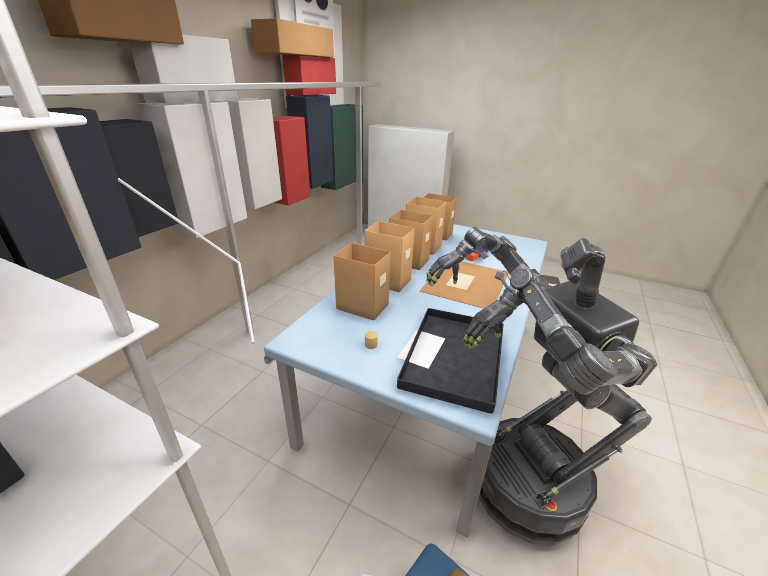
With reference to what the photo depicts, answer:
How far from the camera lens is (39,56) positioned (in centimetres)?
171.9

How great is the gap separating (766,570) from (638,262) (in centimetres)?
283.0

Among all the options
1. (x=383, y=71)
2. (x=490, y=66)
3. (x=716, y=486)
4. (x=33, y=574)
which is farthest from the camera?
(x=383, y=71)

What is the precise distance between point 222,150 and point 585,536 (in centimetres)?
282.4

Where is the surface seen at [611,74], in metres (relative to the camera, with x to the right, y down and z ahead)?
(1.996, -1.873, 3.215)

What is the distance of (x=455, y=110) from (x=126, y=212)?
10.754 ft

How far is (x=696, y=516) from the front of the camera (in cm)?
175.4

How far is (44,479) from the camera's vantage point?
976mm

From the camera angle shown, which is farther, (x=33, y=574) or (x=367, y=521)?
(x=367, y=521)

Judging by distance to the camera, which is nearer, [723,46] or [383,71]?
[723,46]

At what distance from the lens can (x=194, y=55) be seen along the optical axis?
2.093 meters

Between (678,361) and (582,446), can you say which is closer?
(582,446)

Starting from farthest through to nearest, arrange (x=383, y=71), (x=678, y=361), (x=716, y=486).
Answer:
(x=383, y=71)
(x=678, y=361)
(x=716, y=486)

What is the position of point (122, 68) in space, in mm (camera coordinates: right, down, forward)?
(-1450, -1217, 2032)

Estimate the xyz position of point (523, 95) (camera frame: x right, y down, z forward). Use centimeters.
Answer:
(136.0, -187.7, 357.4)

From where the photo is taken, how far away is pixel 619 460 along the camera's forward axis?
200.2 centimetres

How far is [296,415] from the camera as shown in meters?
1.881

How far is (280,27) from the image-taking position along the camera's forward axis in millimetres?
2547

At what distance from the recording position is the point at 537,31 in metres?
3.310

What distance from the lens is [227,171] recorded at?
2346 mm

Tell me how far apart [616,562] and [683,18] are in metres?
3.791

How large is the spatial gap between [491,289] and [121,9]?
7.407 feet

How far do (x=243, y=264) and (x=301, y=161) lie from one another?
1.025 metres
